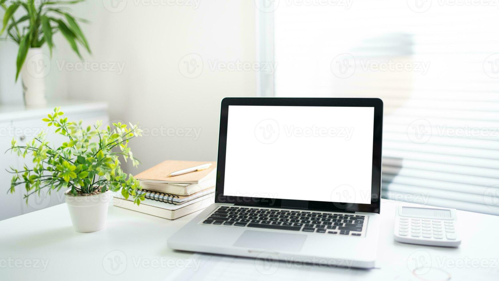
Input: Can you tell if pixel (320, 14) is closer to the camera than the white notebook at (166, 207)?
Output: no
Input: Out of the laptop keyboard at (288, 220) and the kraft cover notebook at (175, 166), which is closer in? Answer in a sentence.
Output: For the laptop keyboard at (288, 220) versus the kraft cover notebook at (175, 166), closer to the camera is the laptop keyboard.
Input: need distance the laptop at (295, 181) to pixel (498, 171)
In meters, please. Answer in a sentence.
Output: The Euclidean distance from the laptop at (295, 181) to pixel (498, 171) measures 0.624 m.
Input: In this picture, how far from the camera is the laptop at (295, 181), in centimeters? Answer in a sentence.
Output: The depth of the laptop at (295, 181) is 110.9 cm.
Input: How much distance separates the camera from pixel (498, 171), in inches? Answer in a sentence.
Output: Along the camera's viewing axis, pixel (498, 171) is 57.8 in out.
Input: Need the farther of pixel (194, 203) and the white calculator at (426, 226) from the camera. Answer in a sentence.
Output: From the camera's viewpoint, the farther of pixel (194, 203) and the white calculator at (426, 226) is pixel (194, 203).
